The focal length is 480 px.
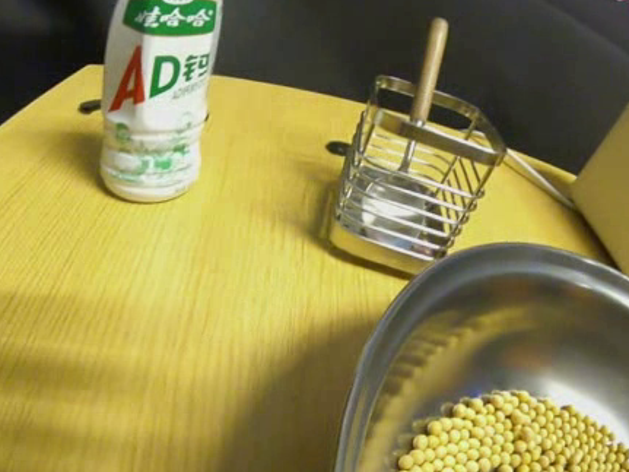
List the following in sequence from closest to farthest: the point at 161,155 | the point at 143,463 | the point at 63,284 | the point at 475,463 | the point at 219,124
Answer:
the point at 143,463 → the point at 475,463 → the point at 63,284 → the point at 161,155 → the point at 219,124

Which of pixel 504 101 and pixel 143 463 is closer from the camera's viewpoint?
pixel 143 463

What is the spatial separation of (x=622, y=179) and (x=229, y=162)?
0.389 m

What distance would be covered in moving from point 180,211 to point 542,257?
0.202 metres

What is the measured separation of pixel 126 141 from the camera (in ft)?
0.809

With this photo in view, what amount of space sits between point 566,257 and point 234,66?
1.667ft

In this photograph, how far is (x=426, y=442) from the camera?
0.182 metres

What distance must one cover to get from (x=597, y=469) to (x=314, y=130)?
378mm

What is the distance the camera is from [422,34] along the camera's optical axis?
57.3 cm

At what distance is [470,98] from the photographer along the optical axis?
64.3 cm

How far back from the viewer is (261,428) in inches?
6.84

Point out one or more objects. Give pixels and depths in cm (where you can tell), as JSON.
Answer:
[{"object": "wire rack", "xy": [415, 179]}, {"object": "white drink bottle", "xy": [164, 69], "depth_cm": 22.2}, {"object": "steel pot", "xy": [578, 332], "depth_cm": 22.4}]

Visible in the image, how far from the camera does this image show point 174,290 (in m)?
0.223

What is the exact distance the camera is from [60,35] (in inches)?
18.99

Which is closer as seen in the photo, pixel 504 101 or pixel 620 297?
pixel 620 297

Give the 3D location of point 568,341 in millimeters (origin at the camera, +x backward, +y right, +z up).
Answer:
(-226, 140, -57)

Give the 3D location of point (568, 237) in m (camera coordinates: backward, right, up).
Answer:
(-0.429, 0.255, 0.012)

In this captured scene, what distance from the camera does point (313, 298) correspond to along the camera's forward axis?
0.246 metres
